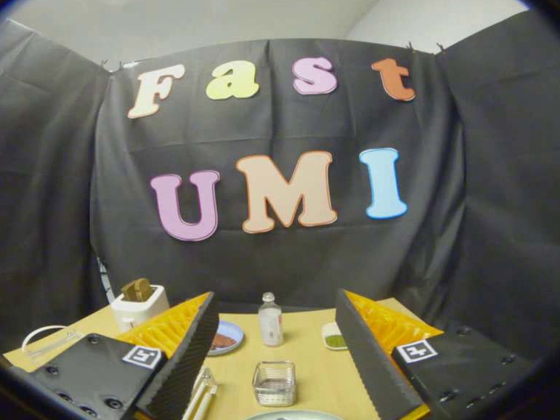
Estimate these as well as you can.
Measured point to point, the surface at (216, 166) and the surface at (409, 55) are one hundred thirty centimetres apart.
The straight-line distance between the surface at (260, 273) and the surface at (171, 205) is forty-seven centimetres.
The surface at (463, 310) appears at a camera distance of seventy-one centimetres.
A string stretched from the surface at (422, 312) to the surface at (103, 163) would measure one hundred sixty-eight centimetres.
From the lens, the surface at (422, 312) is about eighty-two centimetres away.
